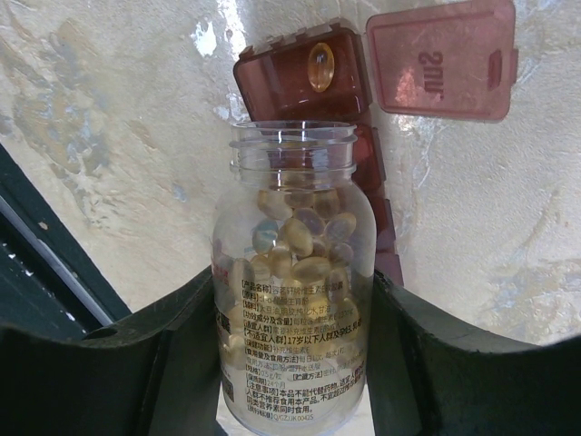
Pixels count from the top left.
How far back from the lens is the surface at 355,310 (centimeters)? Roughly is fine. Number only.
10
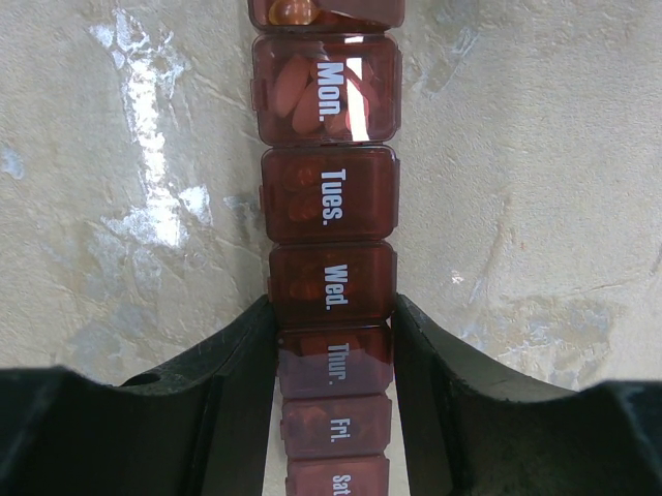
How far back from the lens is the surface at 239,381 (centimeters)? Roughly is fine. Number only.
8
